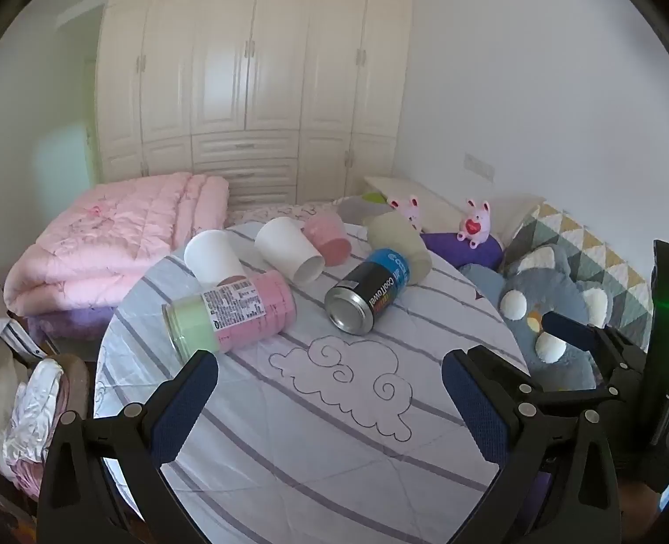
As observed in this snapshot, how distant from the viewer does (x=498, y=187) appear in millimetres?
1134

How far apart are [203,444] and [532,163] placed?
4.555 feet

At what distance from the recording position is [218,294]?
244mm

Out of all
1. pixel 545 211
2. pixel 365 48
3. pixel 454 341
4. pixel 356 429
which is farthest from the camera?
pixel 365 48

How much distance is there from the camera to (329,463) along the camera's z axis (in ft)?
0.591

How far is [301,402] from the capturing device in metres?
0.227

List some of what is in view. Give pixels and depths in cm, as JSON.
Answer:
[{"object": "black-and-blue can", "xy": [369, 290], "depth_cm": 28.8}, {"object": "round table", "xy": [317, 446], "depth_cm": 19.3}, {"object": "pink cup", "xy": [328, 237], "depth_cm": 38.9}, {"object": "pale green cup", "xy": [402, 243], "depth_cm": 37.5}, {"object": "pink-and-green canister", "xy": [231, 312], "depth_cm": 23.7}, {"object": "folded pink quilt", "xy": [110, 243], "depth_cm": 65.1}]

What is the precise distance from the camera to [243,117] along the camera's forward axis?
1590 mm

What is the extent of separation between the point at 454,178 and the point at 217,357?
1.595 m

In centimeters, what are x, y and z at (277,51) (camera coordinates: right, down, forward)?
(-38.0, -151.2, 136.3)

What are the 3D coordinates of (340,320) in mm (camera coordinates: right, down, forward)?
(7, 55, 303)

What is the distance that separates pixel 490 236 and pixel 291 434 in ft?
3.183

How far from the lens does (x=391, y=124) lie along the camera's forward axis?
74.85 inches

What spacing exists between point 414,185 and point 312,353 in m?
1.714

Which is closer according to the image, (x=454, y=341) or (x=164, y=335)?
(x=164, y=335)

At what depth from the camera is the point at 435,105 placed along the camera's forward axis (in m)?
1.463

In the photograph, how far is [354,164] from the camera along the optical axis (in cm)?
202.5

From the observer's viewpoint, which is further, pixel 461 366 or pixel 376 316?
pixel 376 316
